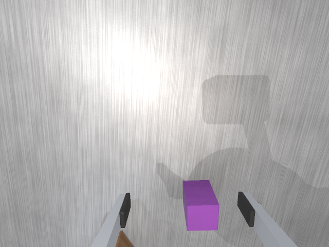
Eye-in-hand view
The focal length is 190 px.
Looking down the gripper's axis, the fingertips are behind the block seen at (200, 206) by 3.7 cm.
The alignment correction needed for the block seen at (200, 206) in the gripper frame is 1.8 cm to the right and 3.3 cm down.
